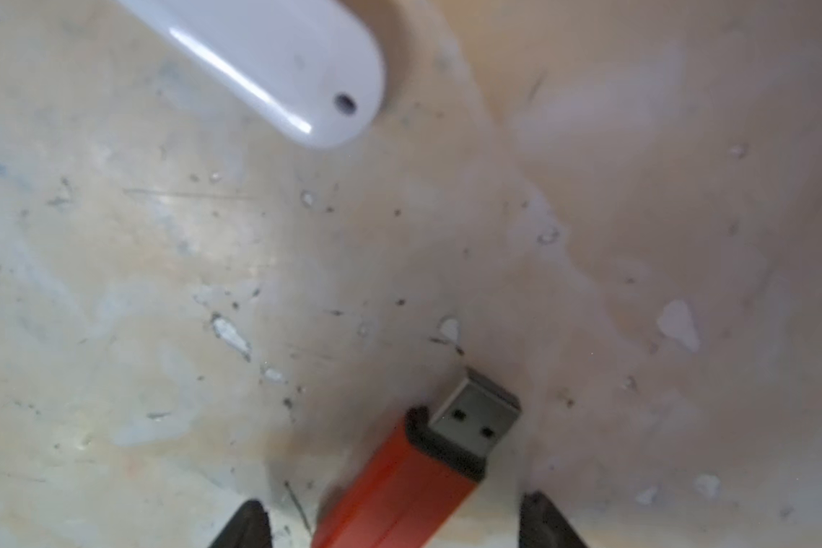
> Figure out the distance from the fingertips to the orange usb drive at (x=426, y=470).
1.6 centimetres
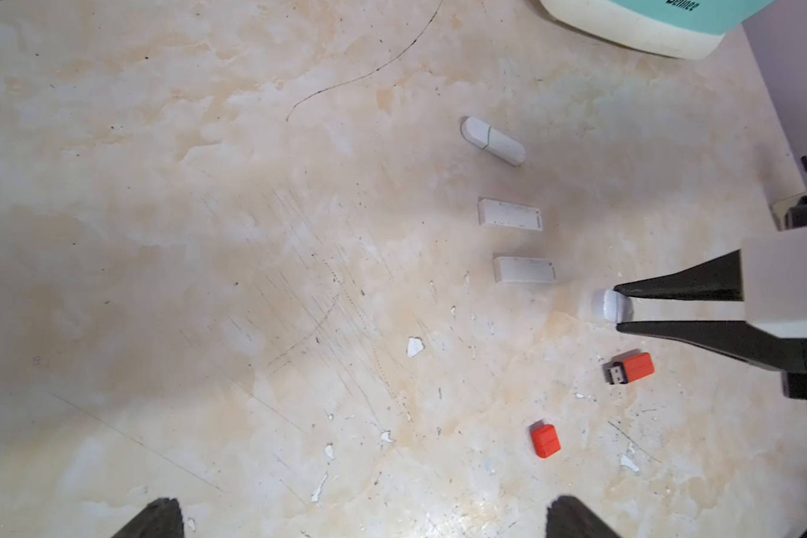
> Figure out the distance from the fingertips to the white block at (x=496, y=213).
25.5 centimetres
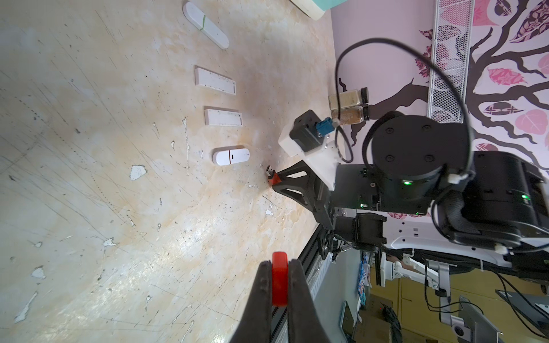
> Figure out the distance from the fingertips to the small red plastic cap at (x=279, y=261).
0.9 centimetres
